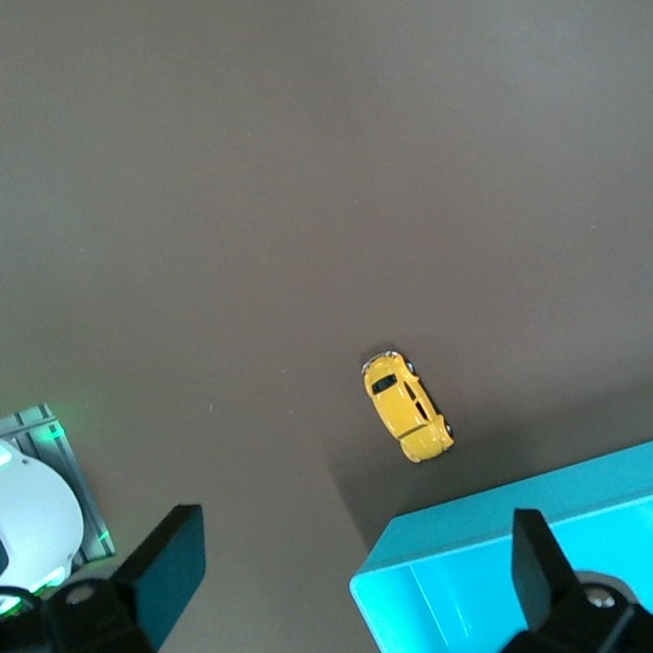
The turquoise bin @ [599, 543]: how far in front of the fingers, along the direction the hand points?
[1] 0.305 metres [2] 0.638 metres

1

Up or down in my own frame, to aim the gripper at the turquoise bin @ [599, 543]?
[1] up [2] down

2

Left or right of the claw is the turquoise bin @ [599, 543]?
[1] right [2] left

1

